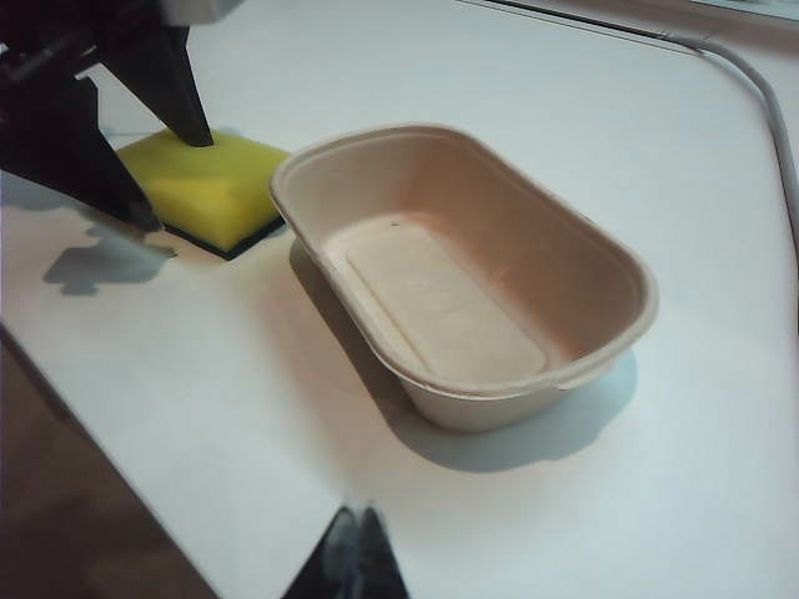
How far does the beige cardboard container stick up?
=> 48 millimetres
